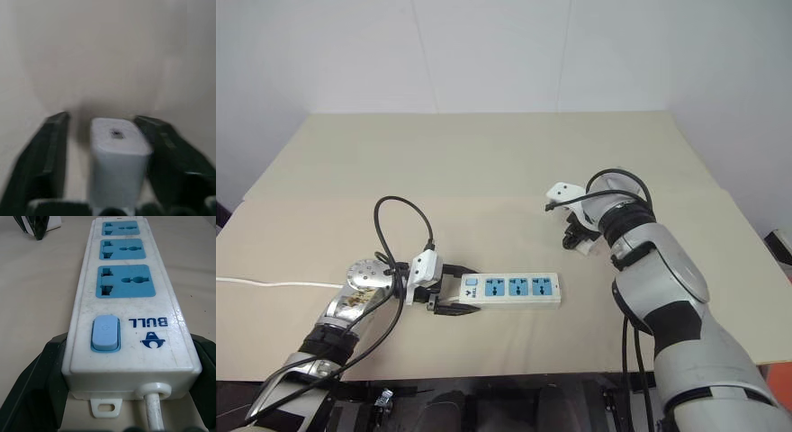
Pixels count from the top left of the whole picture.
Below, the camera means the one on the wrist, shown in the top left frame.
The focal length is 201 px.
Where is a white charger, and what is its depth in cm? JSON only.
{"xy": [119, 158], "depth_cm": 7.4}
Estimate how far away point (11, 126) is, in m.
0.110
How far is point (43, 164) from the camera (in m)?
0.061
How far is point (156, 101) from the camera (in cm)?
10.4
